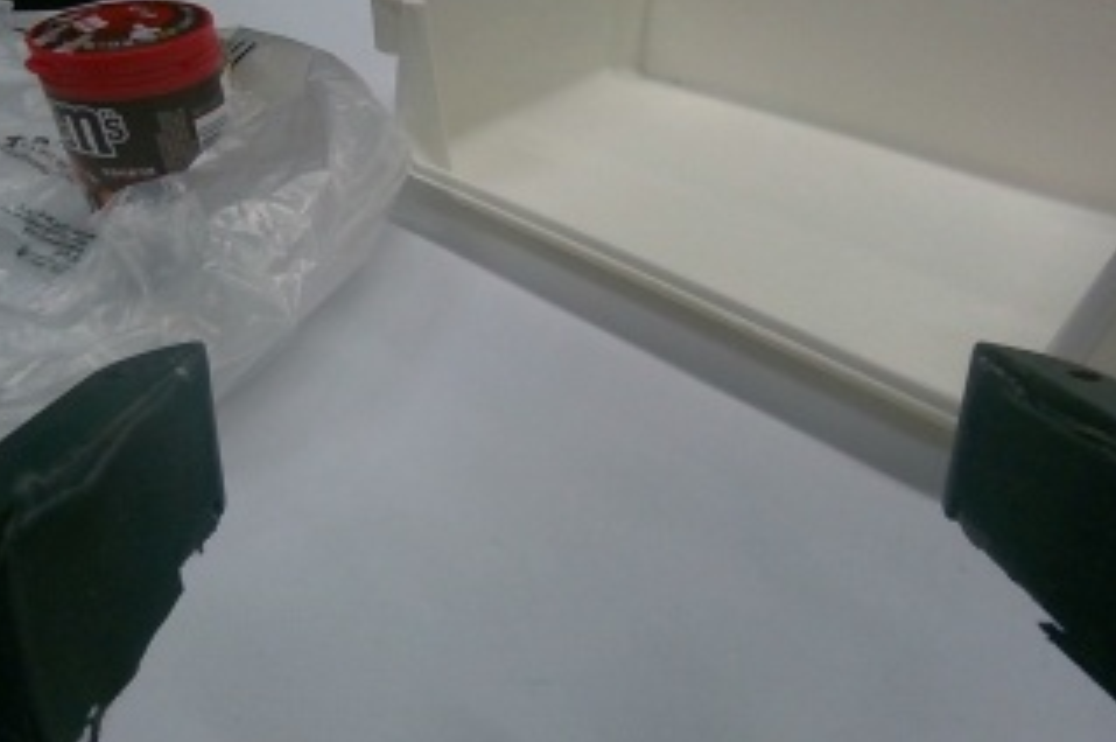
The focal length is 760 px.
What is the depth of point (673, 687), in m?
0.17
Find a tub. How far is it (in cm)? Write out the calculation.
Position in the image: (134, 92)
Endpoints: (57, 116), (223, 51)
Size in the image = √((223 − 57)² + (116 − 51)²) = 178 px
Physical size ≈ 6.2 cm
Depth = focal length × physical size / size in the image = 760 × 6.2 / 178 = 26.5 cm
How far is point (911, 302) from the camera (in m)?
0.27
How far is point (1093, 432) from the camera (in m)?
0.07
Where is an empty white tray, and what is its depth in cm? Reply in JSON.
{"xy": [827, 183], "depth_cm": 33.8}
